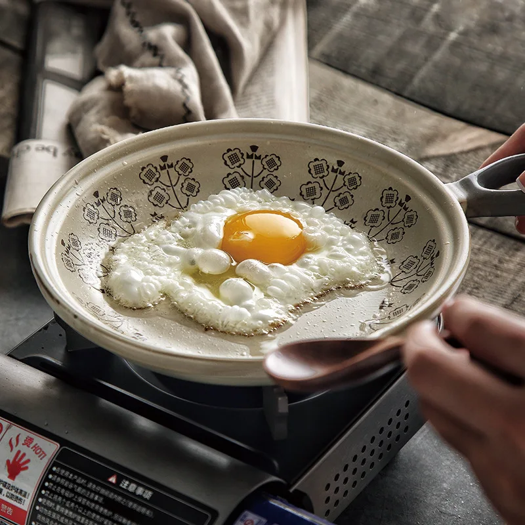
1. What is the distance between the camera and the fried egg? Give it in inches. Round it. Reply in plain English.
Close to 20 in.
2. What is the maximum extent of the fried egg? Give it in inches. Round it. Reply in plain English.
5 in or so.
